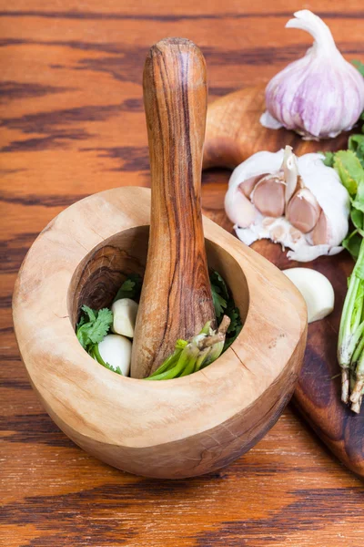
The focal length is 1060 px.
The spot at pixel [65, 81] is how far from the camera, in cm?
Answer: It's about 66.2 centimetres away.
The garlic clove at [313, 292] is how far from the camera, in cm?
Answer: It's about 51.2 centimetres away.
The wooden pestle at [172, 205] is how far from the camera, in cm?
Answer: It's about 43.3 centimetres away.
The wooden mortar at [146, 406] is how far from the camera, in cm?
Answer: It's about 40.2 centimetres away.
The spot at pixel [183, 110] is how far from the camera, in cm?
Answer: It's about 41.1 centimetres away.
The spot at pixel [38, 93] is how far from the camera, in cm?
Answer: It's about 65.3 centimetres away.
